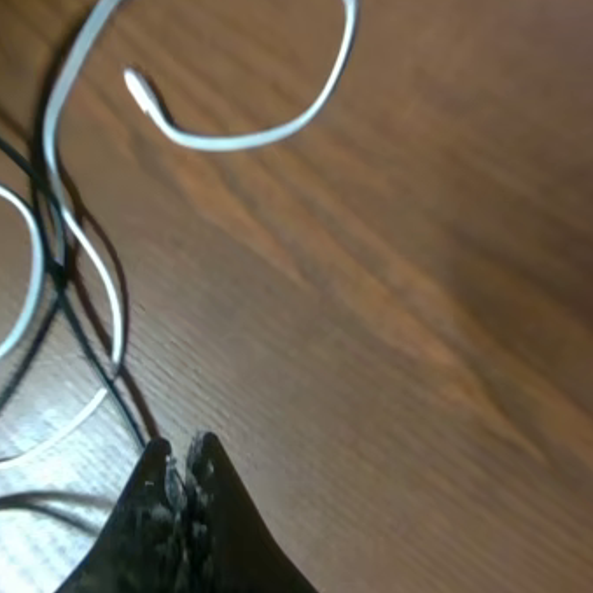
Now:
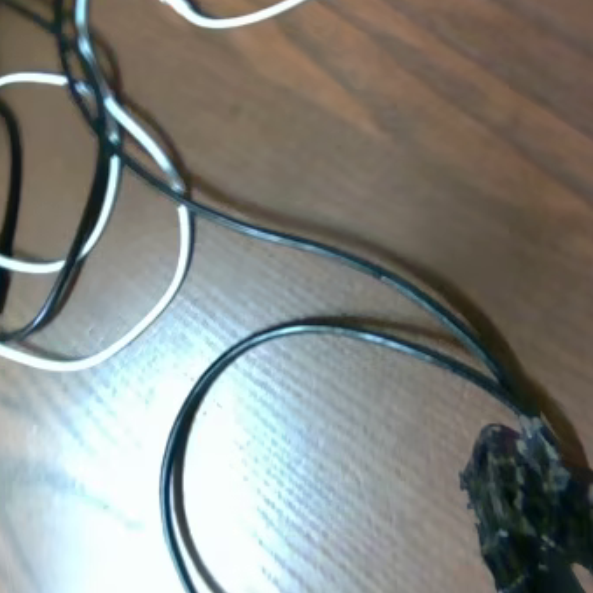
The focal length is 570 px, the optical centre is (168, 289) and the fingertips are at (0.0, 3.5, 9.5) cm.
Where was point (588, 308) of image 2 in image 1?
[460, 445]
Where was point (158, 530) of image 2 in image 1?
out of view
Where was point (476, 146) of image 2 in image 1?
[379, 302]
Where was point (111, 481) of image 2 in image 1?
out of view
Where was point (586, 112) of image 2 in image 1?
[461, 287]
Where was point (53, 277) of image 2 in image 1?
out of view
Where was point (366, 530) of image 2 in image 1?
out of view
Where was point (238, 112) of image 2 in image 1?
[180, 246]
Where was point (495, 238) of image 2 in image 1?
[394, 381]
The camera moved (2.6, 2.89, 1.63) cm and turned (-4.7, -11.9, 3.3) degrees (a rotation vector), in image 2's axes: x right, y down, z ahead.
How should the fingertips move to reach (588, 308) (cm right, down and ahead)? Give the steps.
Match in image 1: (460, 445)
Lens distortion: small
With the camera's turn undone = (460, 445) rotated by (4.7, 11.9, -3.3) degrees = (631, 392)
Shift in y = 392 − 308 = 84 px
Pixels from centre = 392 − 289 = 103 px
Depth = (focal length × move down − pixels from centre × move ahead) / shift = (570 × 2.89 − 103 × 1.63) / 84 = (1647.3 − 167.89) / 84 = 1479.41 / 84 = 17.6 cm
Right of the camera ≈ 13.2 cm
Down from the camera ≈ 0.6 cm
From the fingertips = (right, down, depth) − fingertips = (13.2, 0.6, 17.6) − (0.0, 3.5, 9.5) = (13.2, -2.9, 8.1) cm
Between the fingers? no
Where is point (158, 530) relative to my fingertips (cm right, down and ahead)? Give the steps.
Match in image 1: out of view, so can't triangulate
Depth by eye ≈ 23.9 cm
Right of the camera = (x − centre x) × depth / focal length = (158 − 168) × 23.9 / 570 = -0.4 cm
Down from the camera = (y − centre y) × depth / focal length = (530 − 289) × 23.9 / 570 = 10.1 cm
From the fingertips = (right, down, depth) − fingertips = (-0.4, 10.1, 23.9) − (0.0, 3.5, 9.5) = (-0.4, 6.6, 14.4) cm
Between the fingers? no
